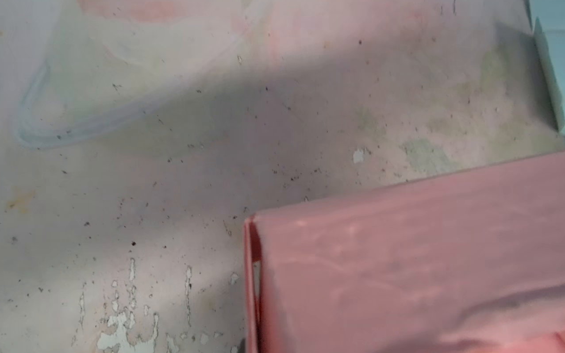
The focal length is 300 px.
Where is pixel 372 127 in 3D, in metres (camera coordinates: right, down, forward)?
(0.082, -0.042, 0.284)

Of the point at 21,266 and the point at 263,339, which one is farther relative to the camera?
the point at 21,266

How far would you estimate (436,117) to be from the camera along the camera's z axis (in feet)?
0.966

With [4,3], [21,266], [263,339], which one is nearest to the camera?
[263,339]

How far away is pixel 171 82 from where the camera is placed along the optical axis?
26.5cm

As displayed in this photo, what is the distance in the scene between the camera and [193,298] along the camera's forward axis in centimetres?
23.7

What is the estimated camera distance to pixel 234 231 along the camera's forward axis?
0.822ft

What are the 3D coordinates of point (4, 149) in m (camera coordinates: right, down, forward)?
(-0.237, -0.022, 0.236)

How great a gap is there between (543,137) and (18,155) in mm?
478

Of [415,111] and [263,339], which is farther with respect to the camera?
[415,111]

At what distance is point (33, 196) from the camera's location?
233 millimetres

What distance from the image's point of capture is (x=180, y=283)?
23.7 centimetres

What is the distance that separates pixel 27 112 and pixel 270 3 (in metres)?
0.240

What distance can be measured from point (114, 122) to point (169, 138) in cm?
5.0

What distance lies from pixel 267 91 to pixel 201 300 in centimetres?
17.8

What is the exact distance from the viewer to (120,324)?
226mm

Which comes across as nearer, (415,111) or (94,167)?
(94,167)

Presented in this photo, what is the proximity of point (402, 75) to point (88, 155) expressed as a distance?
29.6cm

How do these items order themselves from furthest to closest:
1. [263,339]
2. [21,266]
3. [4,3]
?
[4,3] → [21,266] → [263,339]

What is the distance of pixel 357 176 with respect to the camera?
273 mm

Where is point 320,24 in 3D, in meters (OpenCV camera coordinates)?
(0.036, -0.138, 0.296)

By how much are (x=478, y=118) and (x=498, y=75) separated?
0.164ft

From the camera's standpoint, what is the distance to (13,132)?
0.240 meters
